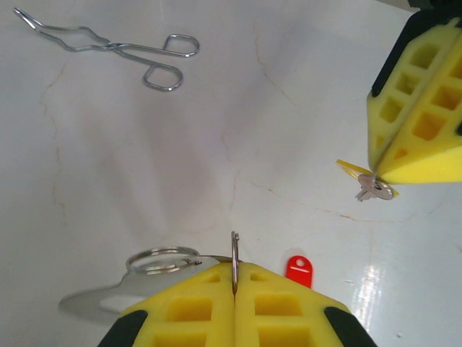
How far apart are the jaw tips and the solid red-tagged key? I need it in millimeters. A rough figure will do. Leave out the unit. 158
